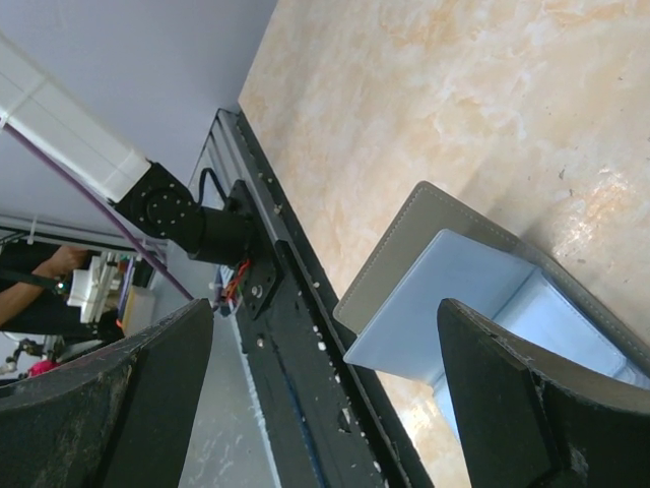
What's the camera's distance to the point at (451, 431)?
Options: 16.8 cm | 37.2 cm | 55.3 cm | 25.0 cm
25.0 cm

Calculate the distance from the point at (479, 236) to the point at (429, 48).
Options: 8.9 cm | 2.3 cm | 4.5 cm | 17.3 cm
17.3 cm

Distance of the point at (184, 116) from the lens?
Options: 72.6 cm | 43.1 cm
72.6 cm

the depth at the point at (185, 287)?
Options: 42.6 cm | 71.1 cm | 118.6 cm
71.1 cm

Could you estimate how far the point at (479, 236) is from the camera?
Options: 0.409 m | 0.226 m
0.226 m

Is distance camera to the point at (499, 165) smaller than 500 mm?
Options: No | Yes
Yes

